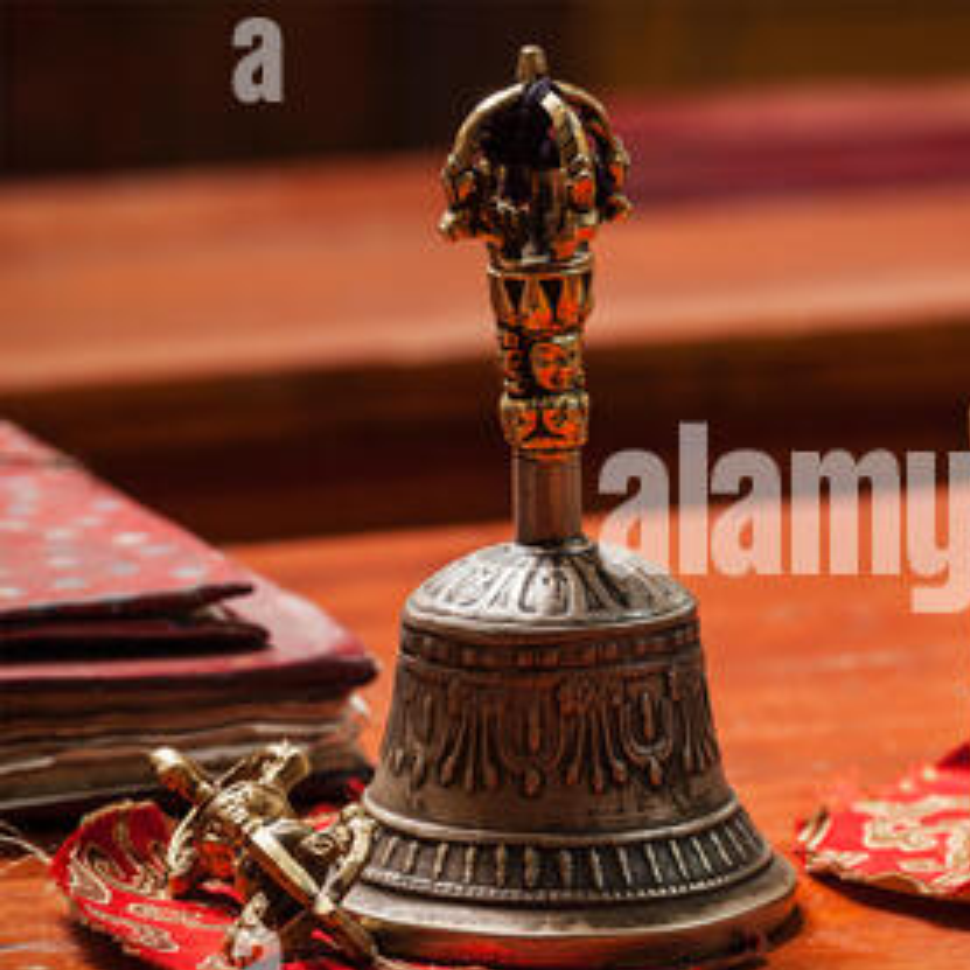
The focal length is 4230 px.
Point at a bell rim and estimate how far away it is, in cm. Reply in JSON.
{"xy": [583, 926], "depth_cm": 81.7}
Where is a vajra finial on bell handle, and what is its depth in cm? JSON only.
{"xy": [537, 267], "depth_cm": 81.7}
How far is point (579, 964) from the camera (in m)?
0.82
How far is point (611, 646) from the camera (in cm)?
82.6
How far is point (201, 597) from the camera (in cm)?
94.1
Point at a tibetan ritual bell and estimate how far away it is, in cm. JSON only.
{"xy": [555, 642], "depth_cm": 82.0}
